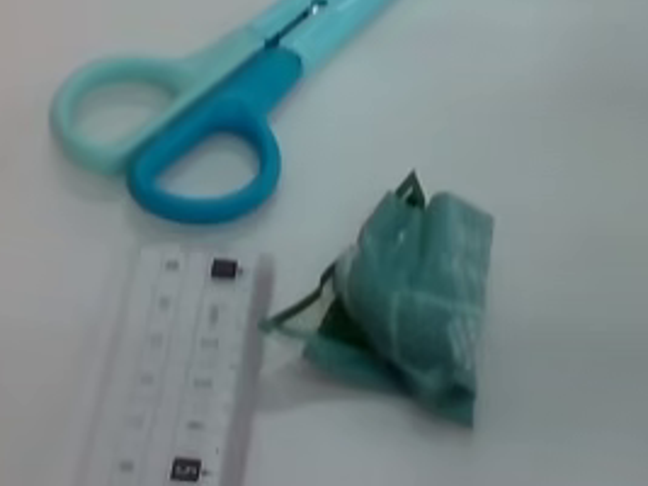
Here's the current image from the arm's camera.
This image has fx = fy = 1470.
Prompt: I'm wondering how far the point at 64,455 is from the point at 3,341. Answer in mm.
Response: About 29 mm, straight-line.

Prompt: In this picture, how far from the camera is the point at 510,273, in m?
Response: I'd estimate 0.311 m.

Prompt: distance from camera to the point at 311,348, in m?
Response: 0.289 m or so.

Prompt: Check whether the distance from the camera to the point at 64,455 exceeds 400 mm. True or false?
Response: False

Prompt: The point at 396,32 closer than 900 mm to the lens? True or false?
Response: True

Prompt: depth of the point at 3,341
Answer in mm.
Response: It's about 291 mm away.

